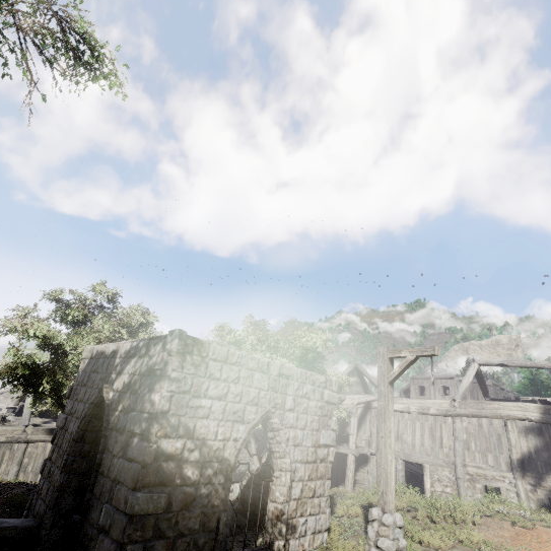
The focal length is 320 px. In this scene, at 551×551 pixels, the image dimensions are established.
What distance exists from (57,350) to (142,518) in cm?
1094

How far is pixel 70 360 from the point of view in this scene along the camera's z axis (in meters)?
14.2

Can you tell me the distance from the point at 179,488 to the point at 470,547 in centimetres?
843

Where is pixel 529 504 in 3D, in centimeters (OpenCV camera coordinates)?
(1093, 993, 1381)

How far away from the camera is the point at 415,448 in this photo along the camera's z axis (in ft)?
58.4

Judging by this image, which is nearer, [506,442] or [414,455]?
[506,442]

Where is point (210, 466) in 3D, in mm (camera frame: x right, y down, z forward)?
(-1388, 4095, 6900)

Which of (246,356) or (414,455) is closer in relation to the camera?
(246,356)

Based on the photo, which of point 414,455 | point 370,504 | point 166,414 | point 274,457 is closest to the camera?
point 166,414

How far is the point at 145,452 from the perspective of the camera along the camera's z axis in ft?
19.8

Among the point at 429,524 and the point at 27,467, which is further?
the point at 27,467

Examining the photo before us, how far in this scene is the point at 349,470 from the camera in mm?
17526

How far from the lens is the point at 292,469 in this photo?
28.1 feet

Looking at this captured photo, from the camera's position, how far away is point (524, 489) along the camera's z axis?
14.1 meters

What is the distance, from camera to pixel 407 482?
2039cm

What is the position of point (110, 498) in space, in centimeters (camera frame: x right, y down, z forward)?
(-325, 441, 636)

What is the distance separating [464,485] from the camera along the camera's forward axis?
15.6m

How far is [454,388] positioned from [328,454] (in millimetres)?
27243

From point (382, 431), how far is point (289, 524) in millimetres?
3420

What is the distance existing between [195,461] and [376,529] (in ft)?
13.3

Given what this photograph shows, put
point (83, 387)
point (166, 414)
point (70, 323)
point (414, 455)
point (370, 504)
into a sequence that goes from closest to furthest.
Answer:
point (166, 414) → point (83, 387) → point (370, 504) → point (70, 323) → point (414, 455)

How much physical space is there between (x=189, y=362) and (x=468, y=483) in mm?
16300

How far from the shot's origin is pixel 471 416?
54.5 feet
